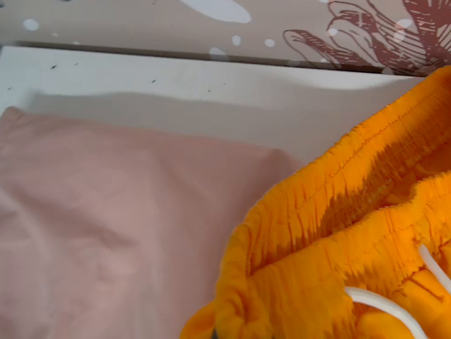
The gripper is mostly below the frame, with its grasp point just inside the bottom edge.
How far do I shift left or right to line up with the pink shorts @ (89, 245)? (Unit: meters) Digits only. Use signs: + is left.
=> 0.098
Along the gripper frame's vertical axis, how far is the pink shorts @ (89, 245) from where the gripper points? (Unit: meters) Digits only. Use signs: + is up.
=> -0.052
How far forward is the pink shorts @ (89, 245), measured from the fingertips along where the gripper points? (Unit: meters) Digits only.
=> 0.097
